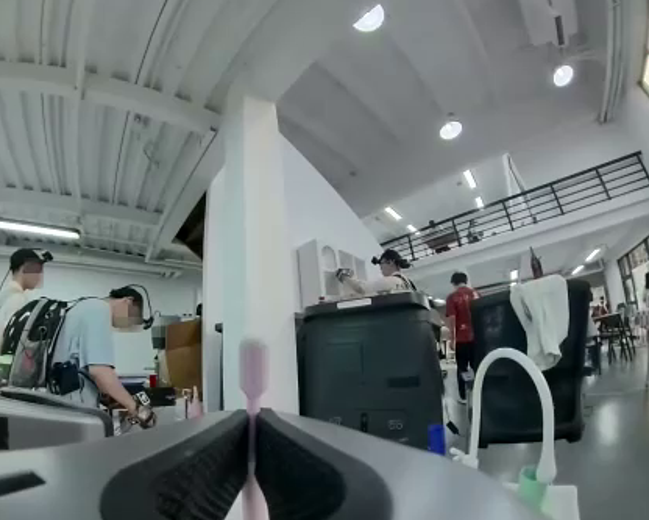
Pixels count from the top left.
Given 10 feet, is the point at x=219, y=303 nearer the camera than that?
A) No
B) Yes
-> B) Yes
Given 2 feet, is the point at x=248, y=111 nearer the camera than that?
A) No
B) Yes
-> A) No
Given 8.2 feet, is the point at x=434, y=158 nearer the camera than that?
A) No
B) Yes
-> A) No
